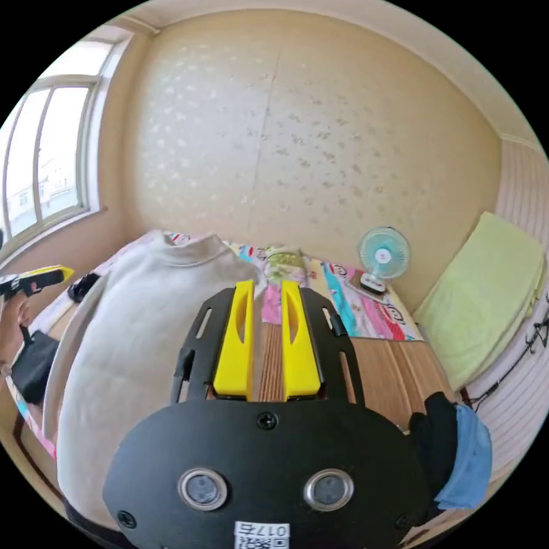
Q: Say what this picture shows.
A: A fisheye view shows a black and yellow gripper in front of a light grey top laid out in a room with a patterned beige wall, a small fan and a window.
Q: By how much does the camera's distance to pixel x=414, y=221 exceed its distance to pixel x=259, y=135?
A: 0.187 m
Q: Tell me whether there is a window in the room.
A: Yes, there is a window.
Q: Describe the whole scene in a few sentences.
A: A black gripper with yellow fingers reaches over a wooden-looking surface where a light grey long-sleeved top is spread out. Colorful printed fabric, a small teal and white fan, and some folded dark and blue cloth are around it, with a pale green padded item leaning at the right. Behind them is a beige patterned wall, with a bright window on the left.
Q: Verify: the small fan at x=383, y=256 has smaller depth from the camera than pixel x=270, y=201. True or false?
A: true
